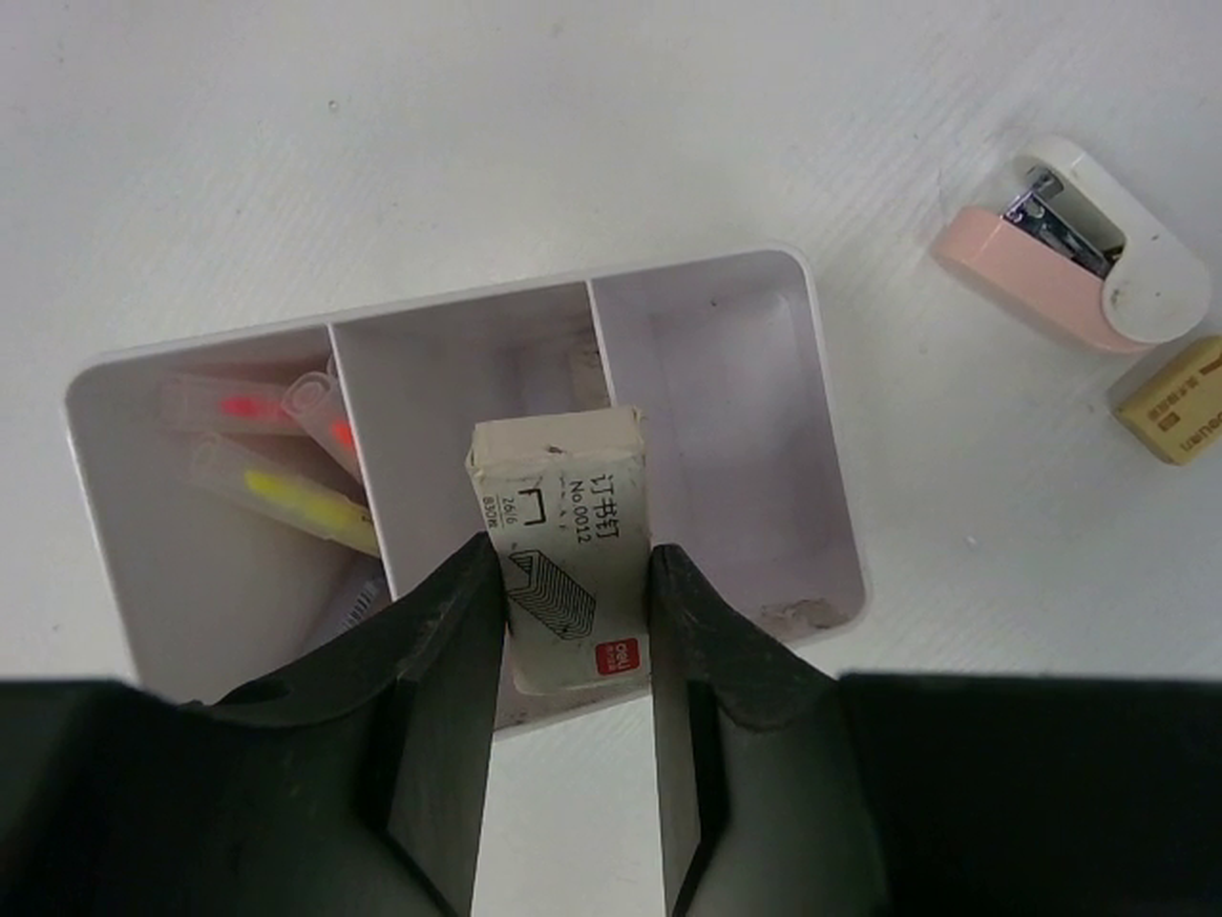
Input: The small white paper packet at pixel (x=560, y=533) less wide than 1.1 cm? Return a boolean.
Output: false
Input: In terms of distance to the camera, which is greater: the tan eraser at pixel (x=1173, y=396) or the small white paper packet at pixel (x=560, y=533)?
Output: Farther: the tan eraser
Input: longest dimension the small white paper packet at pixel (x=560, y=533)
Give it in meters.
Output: That's around 0.053 m.
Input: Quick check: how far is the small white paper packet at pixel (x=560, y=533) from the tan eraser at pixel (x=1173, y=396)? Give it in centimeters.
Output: It's about 19.0 cm.
